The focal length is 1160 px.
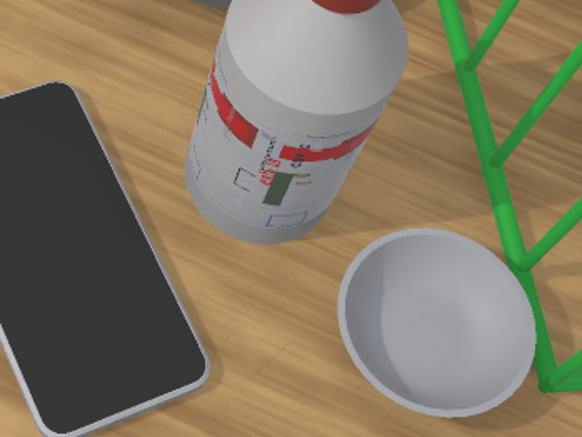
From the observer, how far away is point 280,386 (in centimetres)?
46.6

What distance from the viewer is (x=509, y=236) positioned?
511 millimetres

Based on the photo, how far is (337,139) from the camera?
422 mm

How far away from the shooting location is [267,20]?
398 millimetres

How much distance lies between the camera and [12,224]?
46.3cm

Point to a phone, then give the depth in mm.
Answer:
[62, 261], 460 mm

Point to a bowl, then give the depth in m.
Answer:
[436,322], 0.490 m

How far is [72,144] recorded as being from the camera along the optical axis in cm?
48.5

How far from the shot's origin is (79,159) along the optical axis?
48.3 centimetres

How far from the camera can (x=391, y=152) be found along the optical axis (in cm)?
52.8
